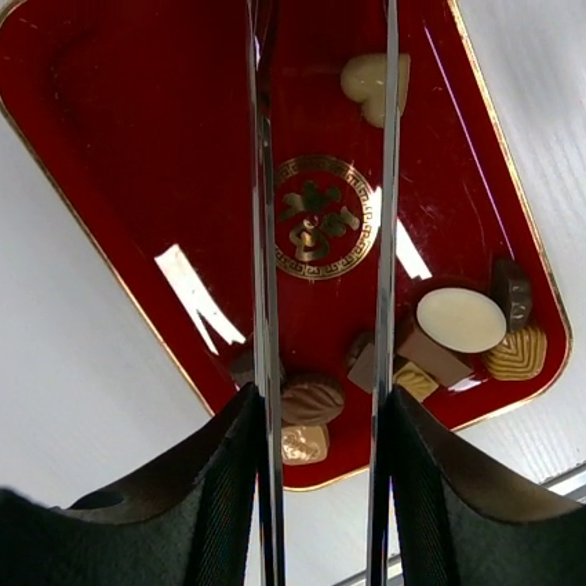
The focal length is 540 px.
Q1. Of the two upright gridlines in a rule-of-thirds overlay, which one, right or left, is closer to the red tray at (123, 93)?
A1. left

Q2. If you scatter-plot the objects' pixel coordinates on matplotlib's default y-up axes without inverting them, which of the cream heart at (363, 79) or the gold emblem is plotted higher?
A2. the gold emblem

Q3. Which side of the image, right or left, is farther from the red tray at (123, 93)?
A3. right

